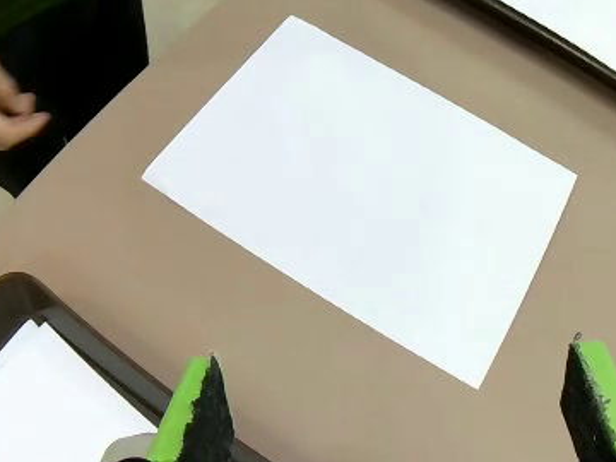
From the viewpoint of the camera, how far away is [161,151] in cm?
47.5

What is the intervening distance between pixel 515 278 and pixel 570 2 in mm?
326

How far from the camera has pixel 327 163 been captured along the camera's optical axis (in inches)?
19.09

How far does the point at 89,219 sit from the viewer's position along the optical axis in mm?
448

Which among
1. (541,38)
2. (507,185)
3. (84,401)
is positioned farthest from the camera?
(541,38)

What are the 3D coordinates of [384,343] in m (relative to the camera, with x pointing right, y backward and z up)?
(0.053, -0.431, -0.080)

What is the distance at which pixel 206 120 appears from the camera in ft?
1.61

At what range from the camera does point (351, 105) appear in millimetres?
509

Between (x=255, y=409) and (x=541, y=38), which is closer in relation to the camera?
(x=255, y=409)

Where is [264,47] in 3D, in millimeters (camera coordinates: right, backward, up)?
(-40, -525, 160)

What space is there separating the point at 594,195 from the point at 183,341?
357 millimetres

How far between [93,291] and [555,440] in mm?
349

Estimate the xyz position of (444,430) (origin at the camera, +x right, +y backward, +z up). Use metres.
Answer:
(0.092, -0.409, -0.140)

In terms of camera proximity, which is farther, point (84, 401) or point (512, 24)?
point (512, 24)

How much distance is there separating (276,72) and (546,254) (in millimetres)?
271

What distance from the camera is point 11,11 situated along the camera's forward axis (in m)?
0.54

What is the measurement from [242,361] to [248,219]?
106mm

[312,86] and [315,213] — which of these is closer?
[315,213]

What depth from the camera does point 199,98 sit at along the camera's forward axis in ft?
1.63

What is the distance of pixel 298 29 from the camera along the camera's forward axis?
1.757 feet

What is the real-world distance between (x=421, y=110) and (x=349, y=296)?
0.18 m

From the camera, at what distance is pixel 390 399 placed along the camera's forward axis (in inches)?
16.36

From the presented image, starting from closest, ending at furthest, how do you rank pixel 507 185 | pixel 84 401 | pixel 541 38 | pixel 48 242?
pixel 84 401 < pixel 48 242 < pixel 507 185 < pixel 541 38
